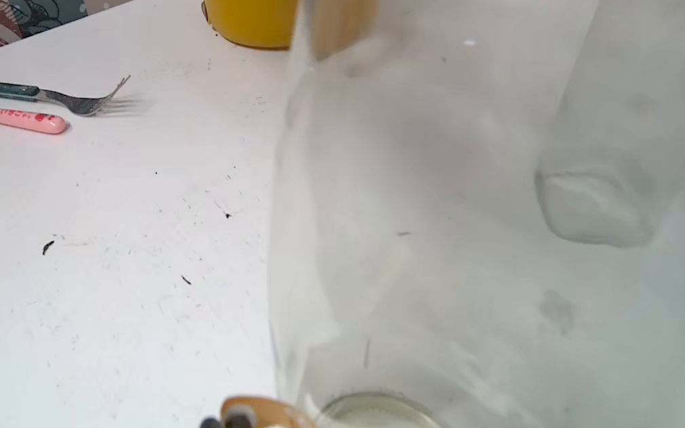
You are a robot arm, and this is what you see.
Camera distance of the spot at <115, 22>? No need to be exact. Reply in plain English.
I'd say 18 inches.
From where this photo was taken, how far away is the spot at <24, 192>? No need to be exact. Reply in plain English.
11 inches, roughly.
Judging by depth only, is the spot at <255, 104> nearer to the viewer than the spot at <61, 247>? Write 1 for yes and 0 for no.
0
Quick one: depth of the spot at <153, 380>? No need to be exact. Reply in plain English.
Roughly 8 inches.
